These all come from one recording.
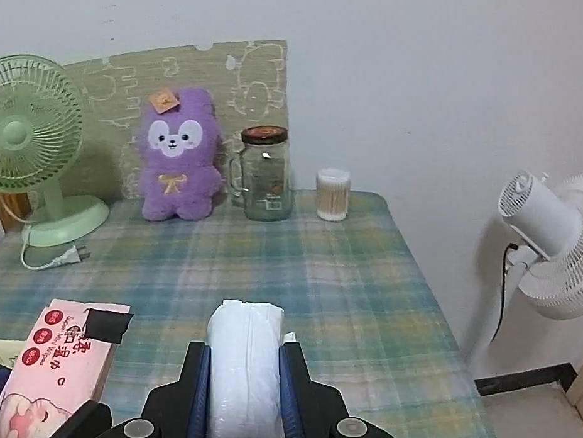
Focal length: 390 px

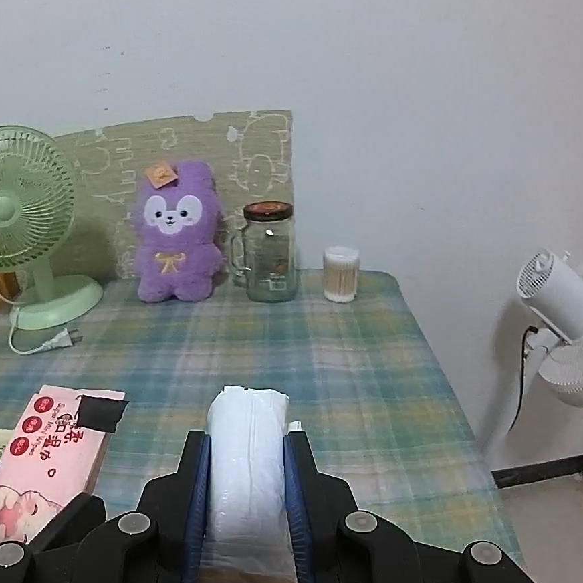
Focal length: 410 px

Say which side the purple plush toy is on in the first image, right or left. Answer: Left
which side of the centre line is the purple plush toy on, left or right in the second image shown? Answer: Left
